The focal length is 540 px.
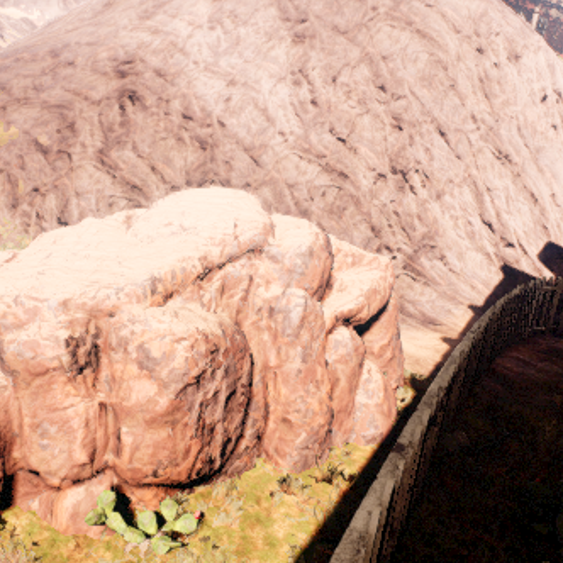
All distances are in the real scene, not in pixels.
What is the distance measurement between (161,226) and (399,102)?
911 cm

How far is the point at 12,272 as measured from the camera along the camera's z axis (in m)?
3.98

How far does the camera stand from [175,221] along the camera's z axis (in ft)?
15.7

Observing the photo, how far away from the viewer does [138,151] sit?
11459 millimetres

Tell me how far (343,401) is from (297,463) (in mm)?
812

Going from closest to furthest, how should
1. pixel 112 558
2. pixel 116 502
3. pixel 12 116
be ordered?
1. pixel 112 558
2. pixel 116 502
3. pixel 12 116

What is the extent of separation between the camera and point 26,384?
351 centimetres

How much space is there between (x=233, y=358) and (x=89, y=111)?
10.1 meters

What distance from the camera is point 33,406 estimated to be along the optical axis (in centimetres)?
353

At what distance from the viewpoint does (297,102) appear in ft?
40.3

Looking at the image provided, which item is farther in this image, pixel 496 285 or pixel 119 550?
pixel 496 285

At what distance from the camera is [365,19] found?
13241 millimetres

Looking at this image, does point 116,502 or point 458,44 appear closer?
point 116,502

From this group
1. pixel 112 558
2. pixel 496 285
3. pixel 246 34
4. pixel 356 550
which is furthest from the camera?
pixel 246 34

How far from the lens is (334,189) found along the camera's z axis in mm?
11243

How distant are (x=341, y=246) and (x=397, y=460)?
304 cm

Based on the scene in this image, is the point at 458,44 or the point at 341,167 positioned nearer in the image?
the point at 341,167

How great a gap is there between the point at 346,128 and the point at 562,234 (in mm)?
5155

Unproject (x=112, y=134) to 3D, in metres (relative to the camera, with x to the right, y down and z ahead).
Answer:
(-3.75, -3.26, 11.68)

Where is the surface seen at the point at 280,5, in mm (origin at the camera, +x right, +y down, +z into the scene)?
(-55, -7253, 13987)

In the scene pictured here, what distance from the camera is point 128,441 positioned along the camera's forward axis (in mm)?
3584

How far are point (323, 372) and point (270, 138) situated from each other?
26.5 ft

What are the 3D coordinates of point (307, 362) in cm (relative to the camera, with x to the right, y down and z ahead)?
(21, 67, 466)
